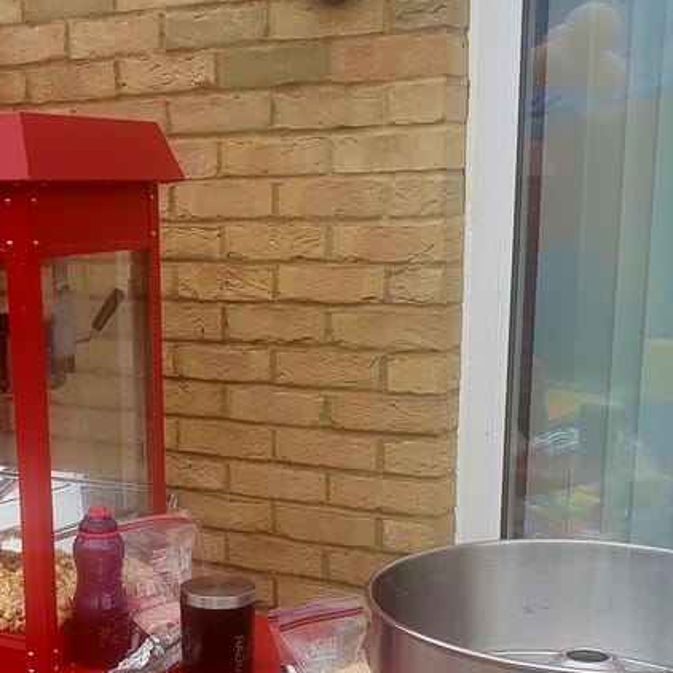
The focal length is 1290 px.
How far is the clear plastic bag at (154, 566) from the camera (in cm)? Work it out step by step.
Edge pixels: (154, 515), (162, 631)
Actual span ≈ 21.3 cm
Span in the image = sqrt((162 - 154)^2 + (631 - 515)^2) = 116 px
Depth = focal length * actual span / span in the image = 1290 * 21.3 / 116 = 236.9 cm
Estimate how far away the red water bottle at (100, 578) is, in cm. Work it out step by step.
Edge pixels: (100, 506), (100, 670)
Actual span ≈ 27.9 cm
Span in the image = 670 - 506 = 164 px
Depth = focal length * actual span / span in the image = 1290 * 27.9 / 164 = 219.5 cm
